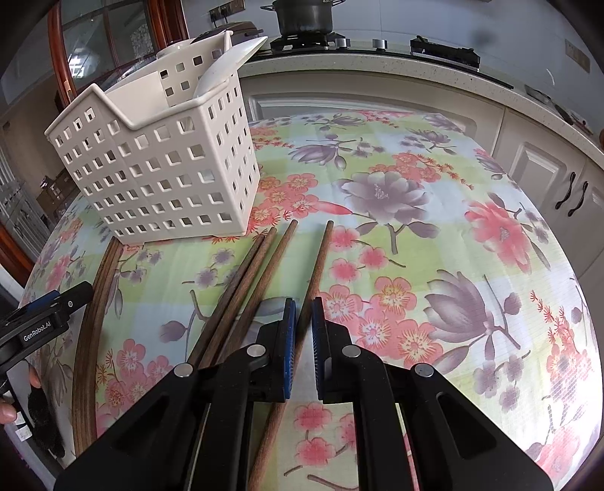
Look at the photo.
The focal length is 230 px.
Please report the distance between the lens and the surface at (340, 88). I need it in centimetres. 45.7 cm
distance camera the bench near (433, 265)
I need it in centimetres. 14.2 cm
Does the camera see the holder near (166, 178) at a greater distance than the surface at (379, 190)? no
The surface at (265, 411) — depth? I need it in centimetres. 9.9 cm
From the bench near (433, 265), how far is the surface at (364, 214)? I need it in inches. 2.6 in
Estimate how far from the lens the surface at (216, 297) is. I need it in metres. 0.145 m
